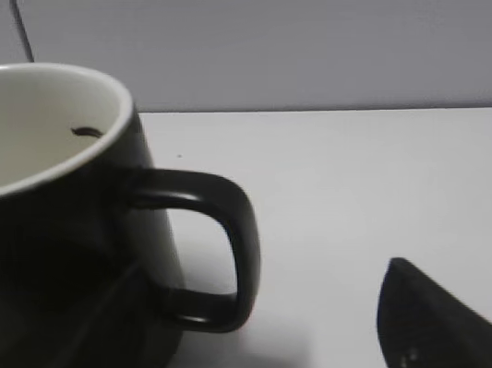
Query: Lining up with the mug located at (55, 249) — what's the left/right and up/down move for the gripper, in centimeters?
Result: left: 4.6 centimeters, then up: 2.4 centimeters
